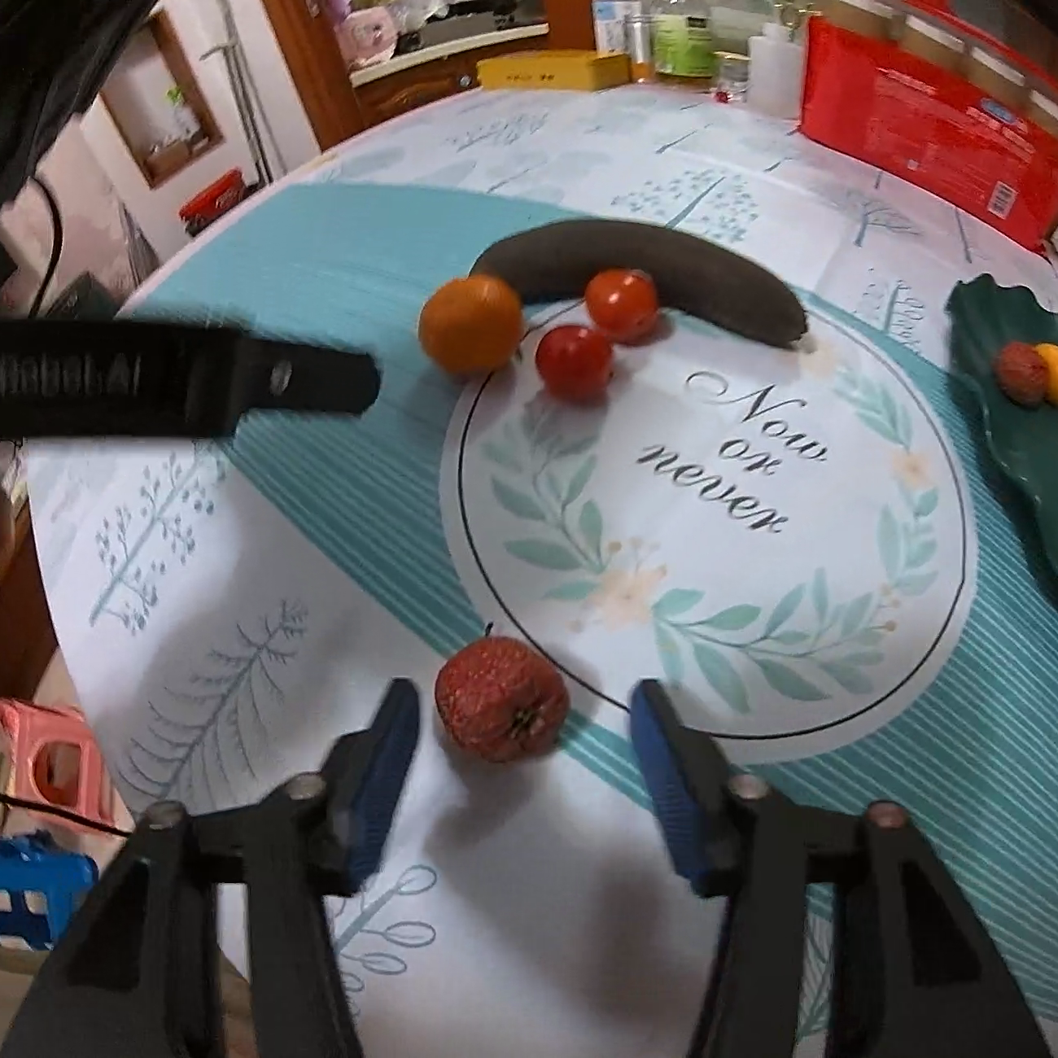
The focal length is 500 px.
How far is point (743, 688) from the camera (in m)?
0.12
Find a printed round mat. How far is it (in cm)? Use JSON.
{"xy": [710, 522], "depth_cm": 14.5}
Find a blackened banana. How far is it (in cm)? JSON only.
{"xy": [645, 261], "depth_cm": 16.8}
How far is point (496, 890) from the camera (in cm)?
11.0
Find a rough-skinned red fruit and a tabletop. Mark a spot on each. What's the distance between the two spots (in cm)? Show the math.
Rough-skinned red fruit: at (500, 709), depth ≈ 10.5 cm
Tabletop: at (377, 912), depth ≈ 11.0 cm
Offset in the image plane ≈ 7.6 cm
Depth offset = 11.0 - 10.5 = 0.5 cm
Total distance = √(offset in the image plane² + depth offset²) = √(7.6² + 0.5²) = 7.6 cm
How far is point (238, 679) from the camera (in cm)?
14.5
